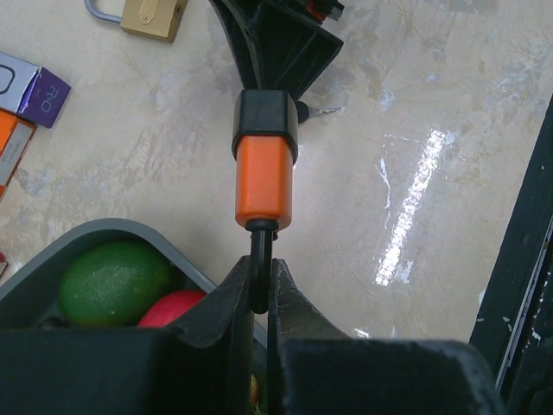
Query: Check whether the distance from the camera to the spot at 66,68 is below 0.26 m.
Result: No.
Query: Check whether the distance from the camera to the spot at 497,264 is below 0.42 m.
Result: Yes.
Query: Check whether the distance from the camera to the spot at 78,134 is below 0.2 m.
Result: No.
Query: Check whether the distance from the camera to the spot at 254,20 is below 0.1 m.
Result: No.
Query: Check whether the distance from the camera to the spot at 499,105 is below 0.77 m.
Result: Yes.
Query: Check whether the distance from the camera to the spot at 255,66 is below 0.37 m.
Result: Yes.
